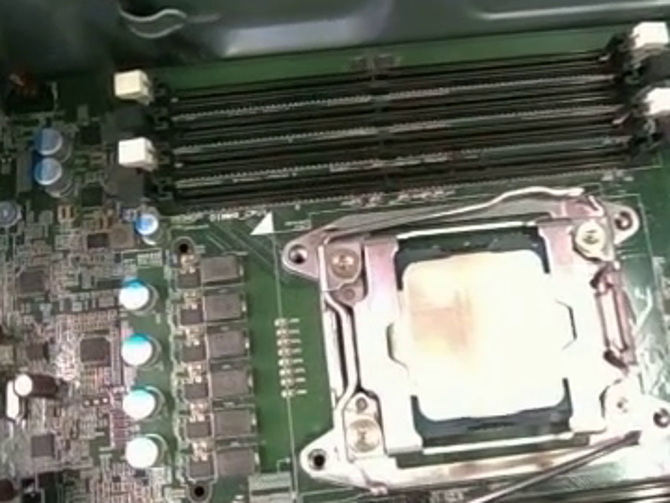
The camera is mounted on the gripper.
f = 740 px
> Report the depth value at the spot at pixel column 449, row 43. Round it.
22cm, roughly.
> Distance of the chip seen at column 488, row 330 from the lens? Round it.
Close to 20cm.
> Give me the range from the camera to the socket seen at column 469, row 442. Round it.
The camera is 19cm from the socket seen at column 469, row 442.
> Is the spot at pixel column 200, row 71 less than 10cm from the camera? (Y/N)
N
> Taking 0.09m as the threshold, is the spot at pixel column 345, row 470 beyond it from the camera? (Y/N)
Y
